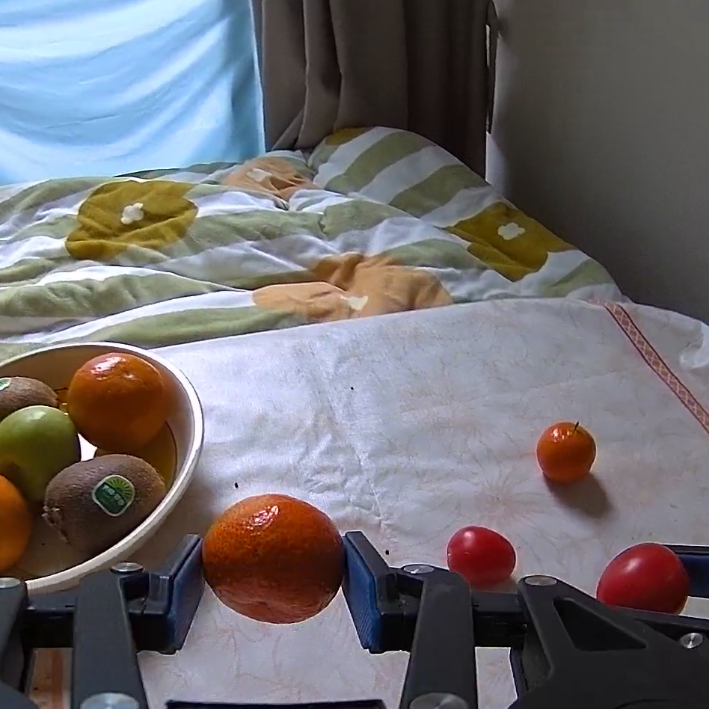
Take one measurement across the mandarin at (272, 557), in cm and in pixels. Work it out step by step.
Actual size ≈ 3.4 cm
Endpoints: (272, 494), (272, 622)
Size in the image = 622 − 494 = 128 px
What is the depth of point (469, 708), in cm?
5.9
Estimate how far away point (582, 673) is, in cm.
6.1
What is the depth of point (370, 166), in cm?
110.3
